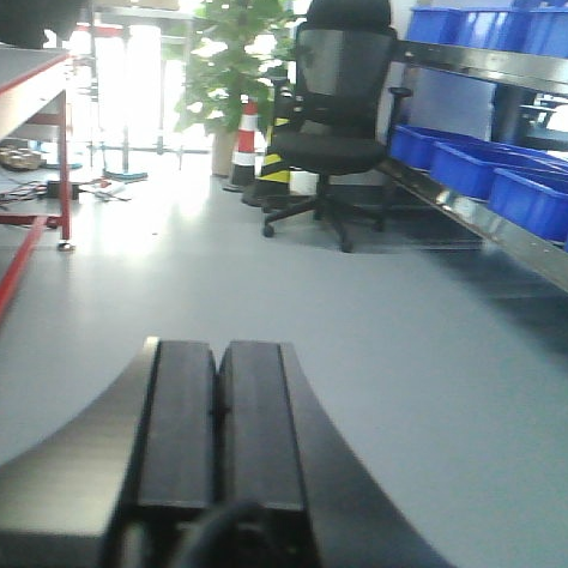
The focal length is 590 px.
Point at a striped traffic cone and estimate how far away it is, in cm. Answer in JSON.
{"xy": [241, 173], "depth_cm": 351.7}
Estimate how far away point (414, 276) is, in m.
2.456
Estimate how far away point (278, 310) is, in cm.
210.4
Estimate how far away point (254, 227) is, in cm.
293.0
